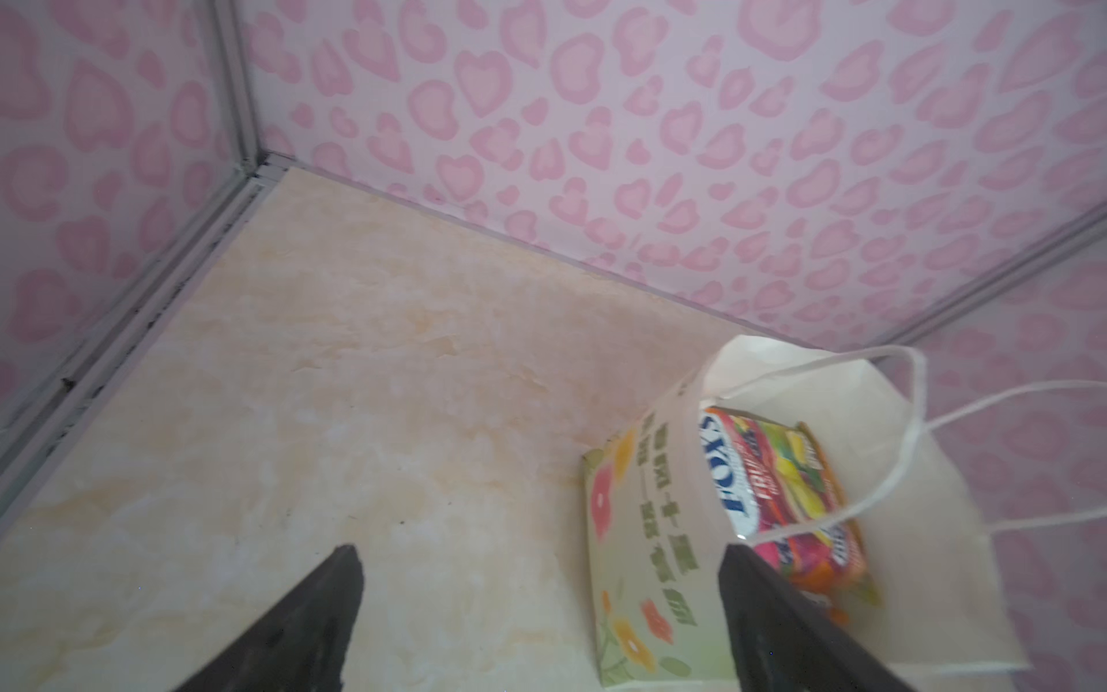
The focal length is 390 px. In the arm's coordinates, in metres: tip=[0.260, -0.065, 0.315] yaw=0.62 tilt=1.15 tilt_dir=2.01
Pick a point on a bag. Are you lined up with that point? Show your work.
Bag: pixel (659, 525)
Where the gripper would land, going straight down: (398, 637)
Offset right in the image ≈ 0.133 m
Offset up in the image ≈ 0.049 m
Image right, in the arm's axes = (cos(yaw), sin(yaw)) = (cos(0.62), sin(0.62)) = (0.814, 0.581)
Image up, in the arm's axes = (-sin(yaw), cos(yaw)) = (-0.581, 0.814)
Move = offset right * image right + offset up * image up = 0.133 * (0.814, 0.581) + 0.049 * (-0.581, 0.814) = (0.080, 0.117) m
Target = tip + move = (0.260, -0.065) + (0.080, 0.117) = (0.340, 0.052) m
Length of the move = sqrt(0.080^2 + 0.117^2) = 0.142 m
Lined up (within 0.02 m)? 0.142 >= 0.02, so no
